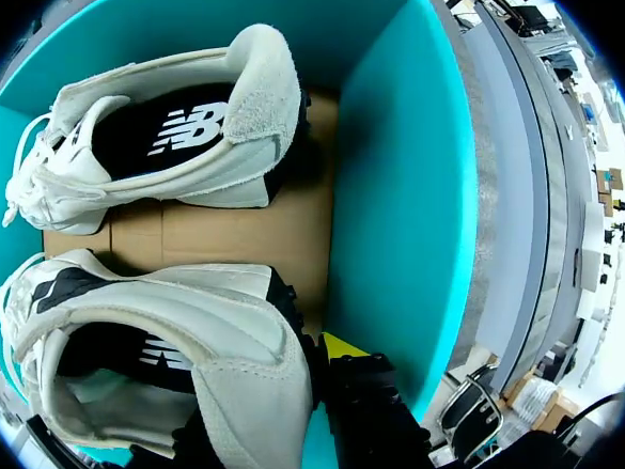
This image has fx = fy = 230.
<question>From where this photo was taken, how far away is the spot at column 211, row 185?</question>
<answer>0.105 meters.</answer>
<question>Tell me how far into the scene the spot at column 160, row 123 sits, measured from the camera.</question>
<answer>0.114 meters.</answer>
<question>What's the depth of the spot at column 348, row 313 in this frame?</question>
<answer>0.140 meters.</answer>
